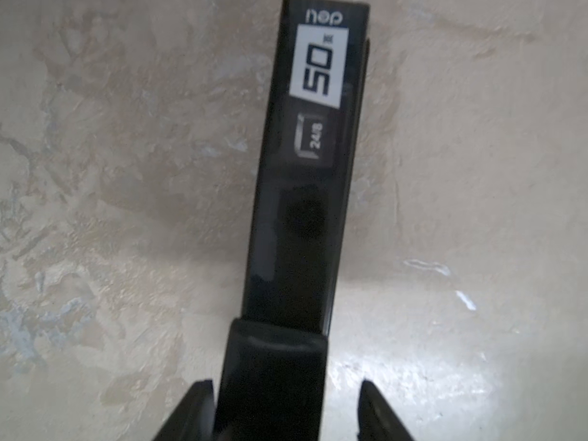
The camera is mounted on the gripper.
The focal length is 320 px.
300 millimetres — is the spot at pixel [407, 334] closer than that to the camera? Yes or no?
Answer:
Yes
Give the depth of the black stapler relative to the camera. Measure in mm. Number only.
Answer:
81
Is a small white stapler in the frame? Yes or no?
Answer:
No
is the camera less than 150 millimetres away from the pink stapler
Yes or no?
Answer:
Not visible
Find the depth of the spot at pixel [580, 248]. Measure in mm. Number only.
Answer:
120
